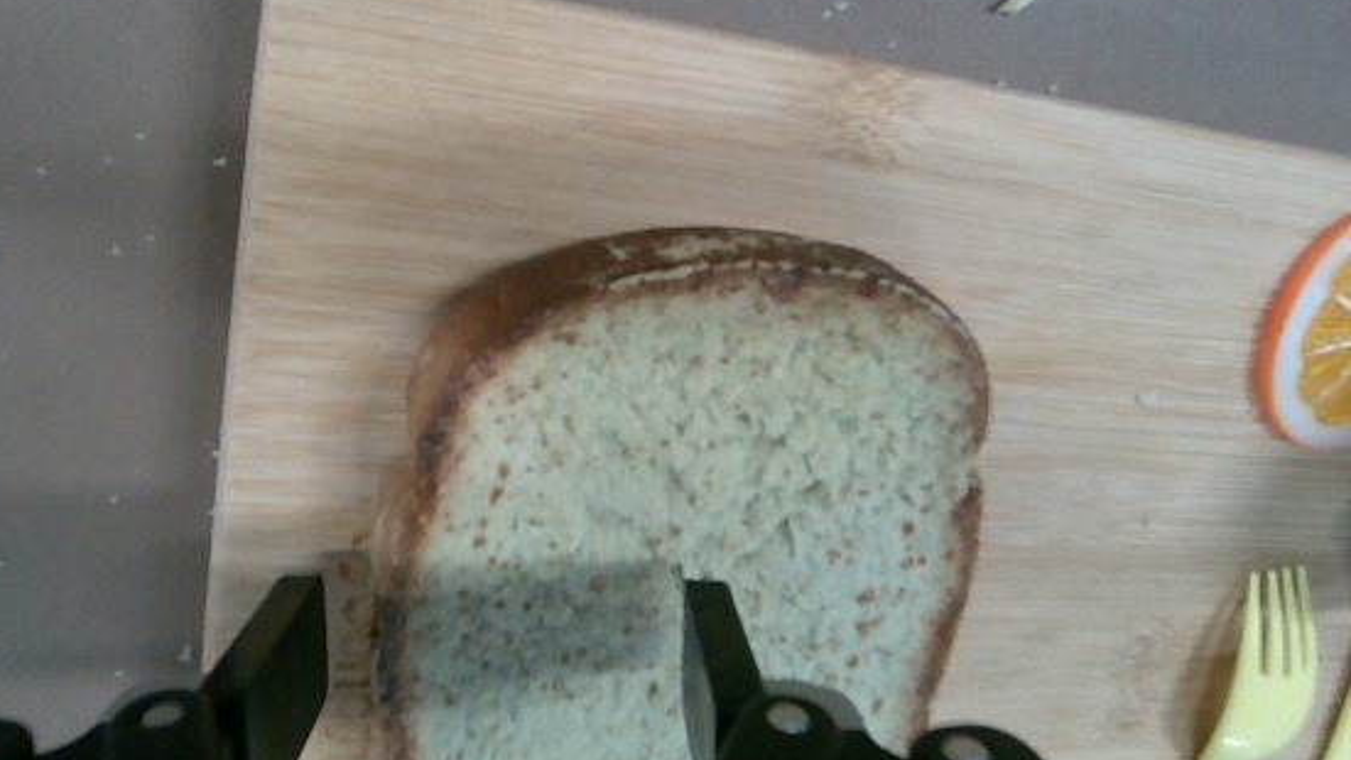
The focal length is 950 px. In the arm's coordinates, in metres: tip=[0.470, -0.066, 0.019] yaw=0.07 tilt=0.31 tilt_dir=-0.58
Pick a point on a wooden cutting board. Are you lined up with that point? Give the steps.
Wooden cutting board: pixel (521, 106)
Going straight down, the gripper lands at: (510, 626)
Offset right in the image ≈ 0.007 m
Offset up in the image ≈ 0.087 m
Image right, in the arm's axes = (cos(yaw), sin(yaw)) = (cos(0.07), sin(0.07)) = (0.998, 0.070)
Image up, in the arm's axes = (-sin(yaw), cos(yaw)) = (-0.070, 0.998)
Move = offset right * image right + offset up * image up = 0.007 * (0.998, 0.070) + 0.087 * (-0.070, 0.998) = (0.001, 0.087) m
New position = tip + move = (0.470, -0.066) + (0.001, 0.087) = (0.471, 0.021) m
Length of the move = sqrt(0.001^2 + 0.087^2) = 0.087 m
Lined up (within 0.02 m)? 0.087 >= 0.02, so no
